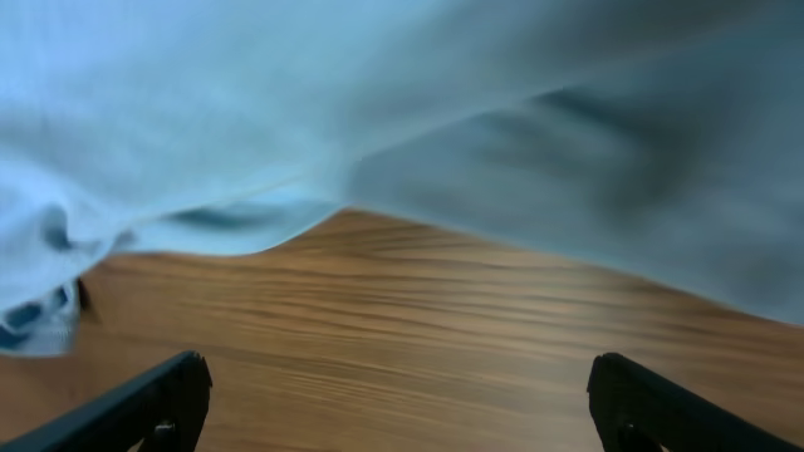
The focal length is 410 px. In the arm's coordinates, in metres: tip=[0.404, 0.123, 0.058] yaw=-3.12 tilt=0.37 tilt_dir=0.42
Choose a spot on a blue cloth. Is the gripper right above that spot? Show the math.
Blue cloth: pixel (573, 127)
Spot straight below the gripper: (459, 230)
Offset right in the picture ≈ 0.030 m
Offset up in the picture ≈ 0.041 m
Picture right, in the arm's axes = (cos(yaw), sin(yaw)) = (cos(-3.12), sin(-3.12)) = (-1.000, -0.022)
Picture up, in the arm's axes = (-sin(yaw), cos(yaw)) = (0.022, -1.000)
Move = offset right · picture right + offset up · picture up = 0.030 · (-1.000, -0.022) + 0.041 · (0.022, -1.000) = (-0.029, -0.042) m
Goal = tip + move = (0.404, 0.123) + (-0.029, -0.042) = (0.375, 0.081) m
Distance to move = √((-0.029)² + (-0.042)²) = 0.051 m
Lined up (within 0.02 m)? 0.051 ≥ 0.02, so no
